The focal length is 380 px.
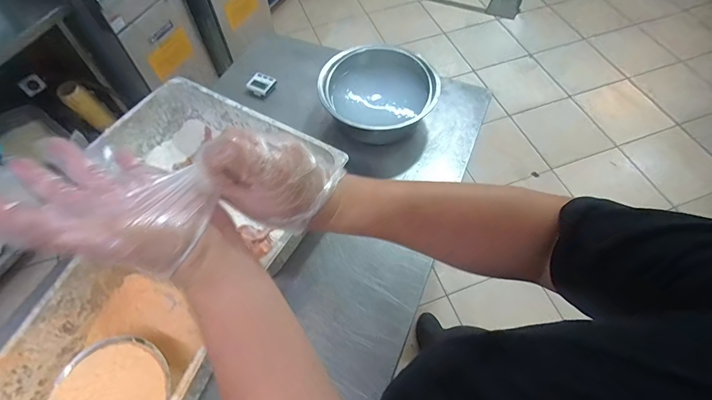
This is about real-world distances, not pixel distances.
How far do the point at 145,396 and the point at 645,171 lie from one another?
235.4cm

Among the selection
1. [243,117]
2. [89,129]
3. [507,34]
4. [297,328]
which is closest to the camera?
[297,328]

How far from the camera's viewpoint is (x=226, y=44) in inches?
75.74

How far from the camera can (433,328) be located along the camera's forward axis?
1.541 meters

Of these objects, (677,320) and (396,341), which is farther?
(396,341)

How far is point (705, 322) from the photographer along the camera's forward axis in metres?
0.225

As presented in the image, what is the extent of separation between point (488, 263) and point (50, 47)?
183.7 centimetres

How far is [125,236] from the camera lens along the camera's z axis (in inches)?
10.09

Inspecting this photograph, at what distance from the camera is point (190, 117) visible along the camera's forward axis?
40.87 inches

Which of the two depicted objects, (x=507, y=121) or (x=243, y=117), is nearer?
(x=243, y=117)

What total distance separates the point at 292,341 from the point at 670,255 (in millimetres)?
290

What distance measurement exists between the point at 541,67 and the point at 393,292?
2109mm

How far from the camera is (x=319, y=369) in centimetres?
33.5

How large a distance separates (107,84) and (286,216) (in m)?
1.783

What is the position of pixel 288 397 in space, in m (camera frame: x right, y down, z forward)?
(-0.051, 0.151, 0.292)

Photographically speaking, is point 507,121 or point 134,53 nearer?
point 134,53

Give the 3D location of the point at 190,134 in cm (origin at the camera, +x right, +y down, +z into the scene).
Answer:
(-45.8, -18.0, 105.5)

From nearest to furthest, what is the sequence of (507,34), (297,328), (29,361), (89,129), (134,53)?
1. (297,328)
2. (29,361)
3. (134,53)
4. (89,129)
5. (507,34)

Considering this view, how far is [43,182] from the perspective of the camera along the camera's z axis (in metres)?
0.316

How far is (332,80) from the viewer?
986 millimetres

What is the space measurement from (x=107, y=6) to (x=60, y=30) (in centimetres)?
23.0

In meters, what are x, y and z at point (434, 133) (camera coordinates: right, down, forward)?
(0.215, -0.183, 1.052)

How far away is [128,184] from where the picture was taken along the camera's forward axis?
1.021ft
